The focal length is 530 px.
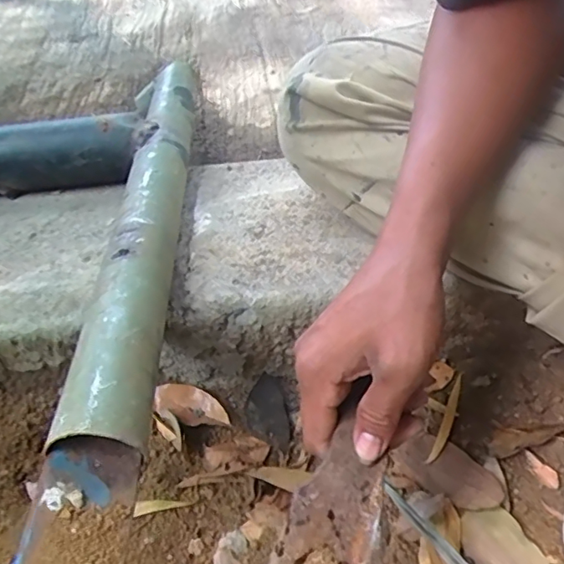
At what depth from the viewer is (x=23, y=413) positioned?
0.467m

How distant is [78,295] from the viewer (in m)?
0.457

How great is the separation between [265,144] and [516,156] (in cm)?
45.7

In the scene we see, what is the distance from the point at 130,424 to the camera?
0.298 m

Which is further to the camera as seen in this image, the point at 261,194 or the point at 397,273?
the point at 261,194

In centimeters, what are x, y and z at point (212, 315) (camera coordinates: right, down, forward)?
(-5.7, 2.7, 43.4)

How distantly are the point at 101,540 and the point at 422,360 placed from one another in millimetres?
187

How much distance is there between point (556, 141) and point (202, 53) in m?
0.838

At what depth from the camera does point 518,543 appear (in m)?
0.383

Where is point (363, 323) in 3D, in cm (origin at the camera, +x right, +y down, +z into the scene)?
(4.4, 2.2, 28.8)

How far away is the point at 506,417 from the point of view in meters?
0.462

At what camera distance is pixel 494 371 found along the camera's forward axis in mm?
479

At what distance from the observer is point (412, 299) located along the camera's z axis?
0.286 meters

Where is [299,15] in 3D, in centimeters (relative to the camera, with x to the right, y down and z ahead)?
(3.9, -57.4, 114.3)

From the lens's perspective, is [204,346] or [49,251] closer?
[204,346]

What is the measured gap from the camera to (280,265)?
18.05 inches

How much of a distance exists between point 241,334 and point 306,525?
19.3 cm

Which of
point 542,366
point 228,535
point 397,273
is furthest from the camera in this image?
point 542,366

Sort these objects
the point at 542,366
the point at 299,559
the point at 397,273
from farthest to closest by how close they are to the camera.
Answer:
the point at 542,366 > the point at 397,273 > the point at 299,559

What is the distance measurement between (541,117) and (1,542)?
509 millimetres

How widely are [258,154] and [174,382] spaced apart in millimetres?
392

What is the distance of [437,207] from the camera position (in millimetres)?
307

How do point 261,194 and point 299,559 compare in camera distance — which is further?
point 261,194
